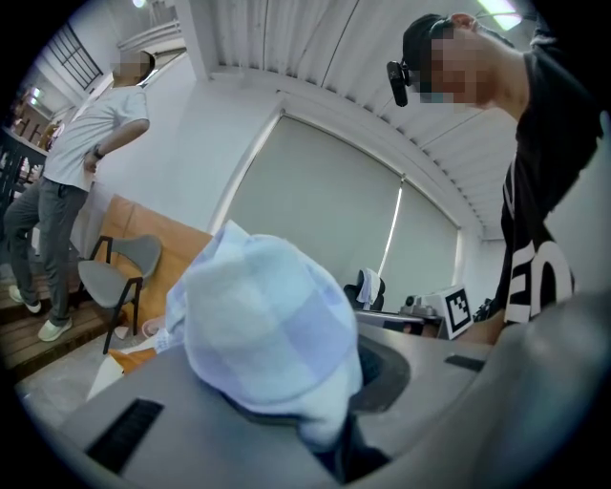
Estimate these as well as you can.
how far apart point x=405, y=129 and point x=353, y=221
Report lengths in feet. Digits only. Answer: 4.3
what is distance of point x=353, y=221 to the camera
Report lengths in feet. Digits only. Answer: 4.6
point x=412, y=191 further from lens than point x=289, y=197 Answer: Yes.
